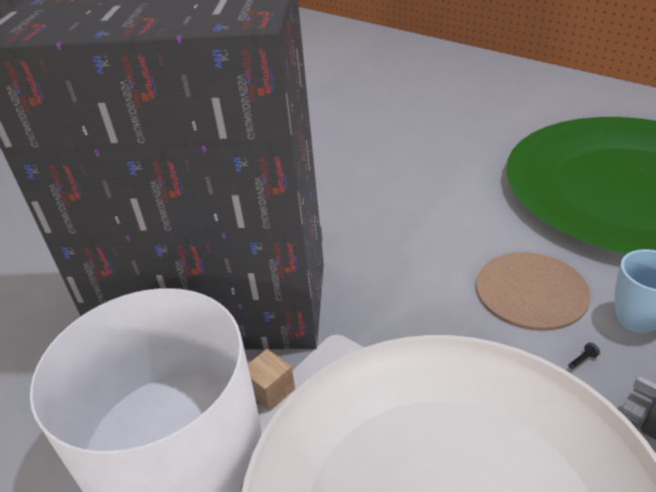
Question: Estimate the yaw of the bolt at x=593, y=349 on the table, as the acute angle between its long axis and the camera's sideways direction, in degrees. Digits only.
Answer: 36

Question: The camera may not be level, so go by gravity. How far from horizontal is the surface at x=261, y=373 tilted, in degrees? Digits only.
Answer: 0

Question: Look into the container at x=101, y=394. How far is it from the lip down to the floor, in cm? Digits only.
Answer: 9.0

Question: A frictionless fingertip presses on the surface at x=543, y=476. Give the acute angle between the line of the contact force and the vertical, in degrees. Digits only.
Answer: 0

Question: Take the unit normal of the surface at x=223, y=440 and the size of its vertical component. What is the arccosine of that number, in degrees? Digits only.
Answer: 90

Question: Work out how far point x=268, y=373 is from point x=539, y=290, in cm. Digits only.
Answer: 24.7

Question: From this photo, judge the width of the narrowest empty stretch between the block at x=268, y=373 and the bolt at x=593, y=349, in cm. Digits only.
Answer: 20.8

